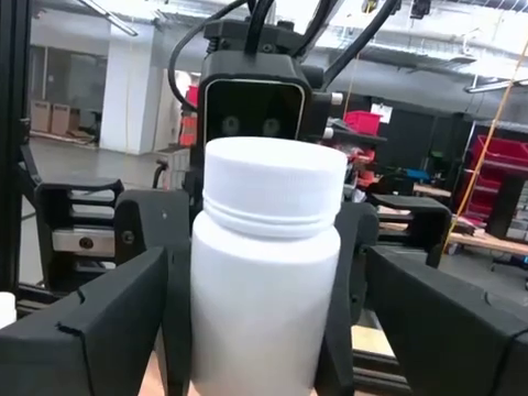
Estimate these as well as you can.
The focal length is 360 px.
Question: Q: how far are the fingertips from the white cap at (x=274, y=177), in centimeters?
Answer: 4.0 cm

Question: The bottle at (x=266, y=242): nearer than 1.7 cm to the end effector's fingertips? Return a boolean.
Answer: false

